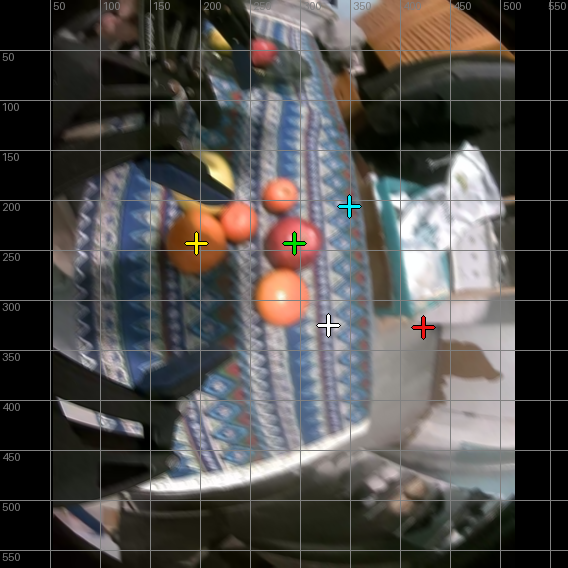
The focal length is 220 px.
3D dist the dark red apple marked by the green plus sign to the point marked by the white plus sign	0.143 metres.
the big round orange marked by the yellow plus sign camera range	0.194 metres.
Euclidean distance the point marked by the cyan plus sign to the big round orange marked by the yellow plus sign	0.256 metres.
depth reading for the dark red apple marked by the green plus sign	0.244 metres.
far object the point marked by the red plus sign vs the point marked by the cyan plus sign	The point marked by the red plus sign.
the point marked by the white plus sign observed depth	0.317 metres.
